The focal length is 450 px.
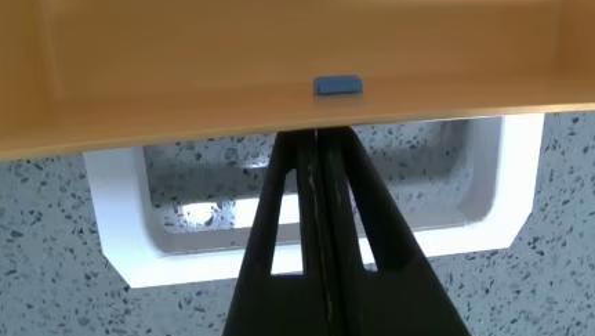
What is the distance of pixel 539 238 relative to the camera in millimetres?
216

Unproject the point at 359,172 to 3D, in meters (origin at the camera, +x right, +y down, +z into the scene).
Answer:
(0.013, 0.001, 0.099)

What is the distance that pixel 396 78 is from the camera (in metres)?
0.143

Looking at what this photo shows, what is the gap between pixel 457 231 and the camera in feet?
0.555

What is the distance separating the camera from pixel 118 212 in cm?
15.2

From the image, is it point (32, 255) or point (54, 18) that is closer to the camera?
point (54, 18)

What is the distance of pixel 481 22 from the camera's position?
146 mm

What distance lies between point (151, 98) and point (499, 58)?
114mm

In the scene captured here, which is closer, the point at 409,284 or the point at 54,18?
the point at 409,284

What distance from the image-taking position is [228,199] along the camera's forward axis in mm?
184

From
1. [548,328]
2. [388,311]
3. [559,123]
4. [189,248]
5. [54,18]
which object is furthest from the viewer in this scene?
[548,328]

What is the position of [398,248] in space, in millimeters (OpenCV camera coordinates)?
(18, 15, 83)

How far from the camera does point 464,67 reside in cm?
15.0

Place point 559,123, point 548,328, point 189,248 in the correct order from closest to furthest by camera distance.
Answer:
1. point 189,248
2. point 559,123
3. point 548,328

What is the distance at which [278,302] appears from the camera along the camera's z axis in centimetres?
7.3

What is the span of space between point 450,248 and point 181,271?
4.06 inches

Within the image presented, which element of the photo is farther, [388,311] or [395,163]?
[395,163]

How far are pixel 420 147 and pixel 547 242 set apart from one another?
3.31 inches

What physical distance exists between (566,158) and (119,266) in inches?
7.75

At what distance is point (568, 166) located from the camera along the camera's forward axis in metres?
0.206

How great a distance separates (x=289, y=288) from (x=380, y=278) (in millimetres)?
15

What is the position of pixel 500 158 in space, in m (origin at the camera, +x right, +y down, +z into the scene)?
(0.068, -0.003, 0.154)

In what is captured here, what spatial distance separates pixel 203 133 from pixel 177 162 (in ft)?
0.269
